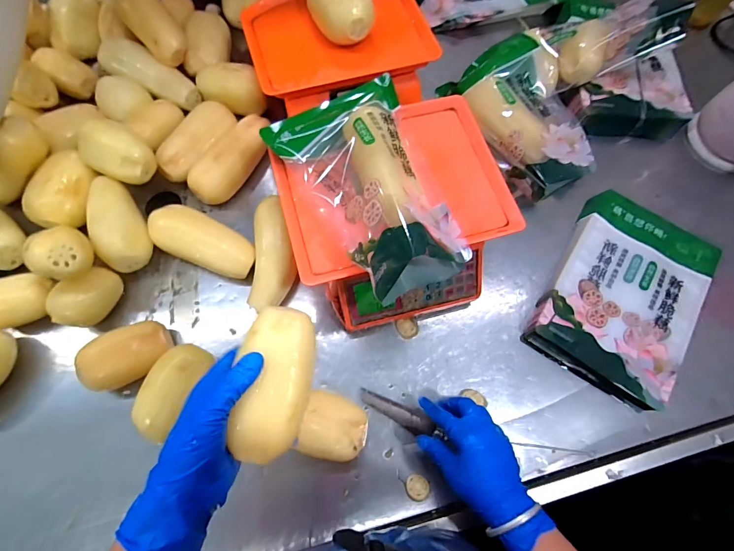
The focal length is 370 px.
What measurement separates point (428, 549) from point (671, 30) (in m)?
0.79

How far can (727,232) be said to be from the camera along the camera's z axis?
0.69m

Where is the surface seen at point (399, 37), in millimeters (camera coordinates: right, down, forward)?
(51, -373, 578)

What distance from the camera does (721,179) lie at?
0.68m

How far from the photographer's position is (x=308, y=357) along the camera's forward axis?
0.33 meters

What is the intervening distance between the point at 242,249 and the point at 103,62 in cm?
45.4

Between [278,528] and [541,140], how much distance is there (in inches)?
26.02

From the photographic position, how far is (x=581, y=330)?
1.757 ft

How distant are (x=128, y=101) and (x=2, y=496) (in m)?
0.59

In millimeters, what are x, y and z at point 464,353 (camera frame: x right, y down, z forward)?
(146, 117, 551)

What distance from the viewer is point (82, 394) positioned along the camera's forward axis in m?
0.50

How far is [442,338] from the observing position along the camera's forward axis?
21.88 inches

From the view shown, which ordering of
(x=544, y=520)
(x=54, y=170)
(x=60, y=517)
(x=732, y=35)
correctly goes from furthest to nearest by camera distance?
(x=732, y=35) → (x=54, y=170) → (x=60, y=517) → (x=544, y=520)

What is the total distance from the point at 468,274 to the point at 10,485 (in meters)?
0.66

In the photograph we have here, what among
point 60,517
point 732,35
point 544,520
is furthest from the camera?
point 732,35

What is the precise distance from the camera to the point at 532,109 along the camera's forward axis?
602 mm

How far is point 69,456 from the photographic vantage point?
1.599 feet

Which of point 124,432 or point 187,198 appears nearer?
point 124,432

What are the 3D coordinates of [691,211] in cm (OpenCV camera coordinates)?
(64.2, -12.7, 72.9)

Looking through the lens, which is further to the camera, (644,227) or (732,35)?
(732,35)

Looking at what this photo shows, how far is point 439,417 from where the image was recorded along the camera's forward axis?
1.458 ft

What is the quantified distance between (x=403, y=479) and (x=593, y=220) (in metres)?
0.49
